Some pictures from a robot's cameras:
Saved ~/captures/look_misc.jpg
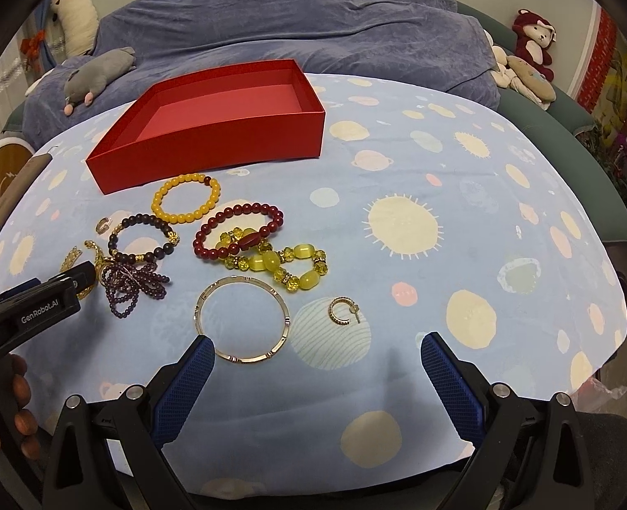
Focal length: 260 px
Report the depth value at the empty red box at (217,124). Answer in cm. approx. 19.2 centimetres
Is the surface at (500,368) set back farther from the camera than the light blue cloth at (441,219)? no
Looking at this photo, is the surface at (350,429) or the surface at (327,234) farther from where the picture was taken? the surface at (327,234)
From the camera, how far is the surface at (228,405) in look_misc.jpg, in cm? approx. 12.0 centimetres
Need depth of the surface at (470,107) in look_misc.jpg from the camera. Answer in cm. approx. 41.8 centimetres
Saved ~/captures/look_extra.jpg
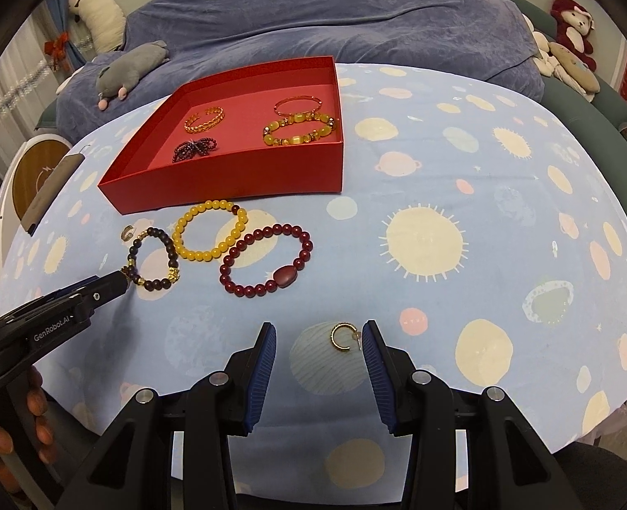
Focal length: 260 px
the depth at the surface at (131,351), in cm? approx. 15.3 centimetres
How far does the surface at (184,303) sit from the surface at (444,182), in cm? approx. 24.1 centimetres
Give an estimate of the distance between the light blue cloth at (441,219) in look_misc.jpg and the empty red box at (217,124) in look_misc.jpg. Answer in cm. approx. 21.2 centimetres
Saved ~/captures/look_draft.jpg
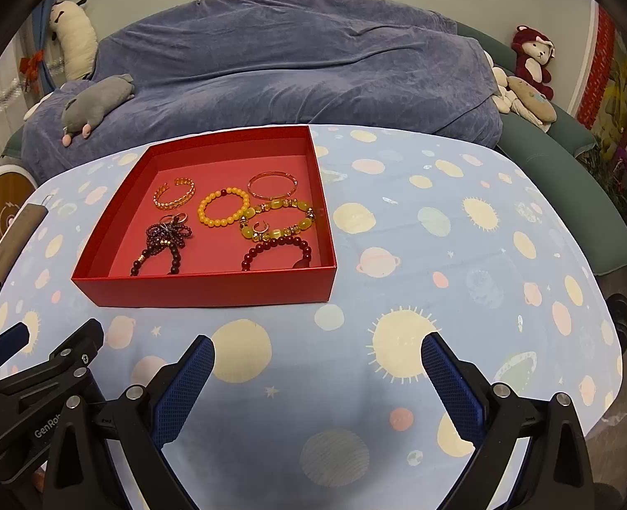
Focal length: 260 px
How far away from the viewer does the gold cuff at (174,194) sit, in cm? approx. 30.3 centimetres
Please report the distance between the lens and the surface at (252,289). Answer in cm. approx. 18.9 centimetres
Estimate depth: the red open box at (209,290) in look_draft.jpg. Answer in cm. approx. 18.5 centimetres
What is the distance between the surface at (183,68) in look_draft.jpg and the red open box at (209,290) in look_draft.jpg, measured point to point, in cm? approx. 131.3 centimetres
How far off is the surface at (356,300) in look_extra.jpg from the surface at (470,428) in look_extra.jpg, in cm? approx. 11.0 centimetres
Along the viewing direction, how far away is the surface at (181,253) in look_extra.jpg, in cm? approx. 19.0 centimetres
